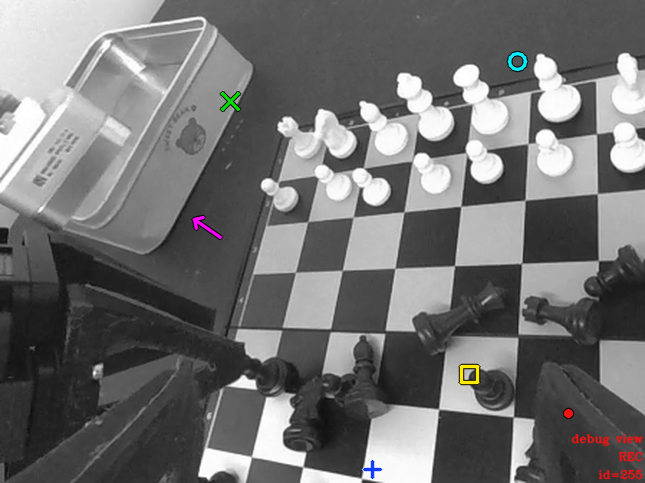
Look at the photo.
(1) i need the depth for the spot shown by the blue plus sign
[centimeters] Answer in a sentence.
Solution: It's about 24.3 cm away.
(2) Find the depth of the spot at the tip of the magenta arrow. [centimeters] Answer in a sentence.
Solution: Its depth is about 41.9 cm.
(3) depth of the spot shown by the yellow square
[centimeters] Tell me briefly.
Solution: Around 23.6 cm.
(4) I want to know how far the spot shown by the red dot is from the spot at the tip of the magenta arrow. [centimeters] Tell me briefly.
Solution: Roughly 36.5 cm in a straight line.
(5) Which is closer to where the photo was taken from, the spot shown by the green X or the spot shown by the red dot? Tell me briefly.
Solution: the spot shown by the red dot
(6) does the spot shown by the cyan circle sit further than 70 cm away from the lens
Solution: no
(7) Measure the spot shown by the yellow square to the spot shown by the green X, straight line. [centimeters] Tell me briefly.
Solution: Around 30.3 cm.
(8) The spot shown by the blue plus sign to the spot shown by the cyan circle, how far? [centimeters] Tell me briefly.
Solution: Around 23.1 cm, point to point.
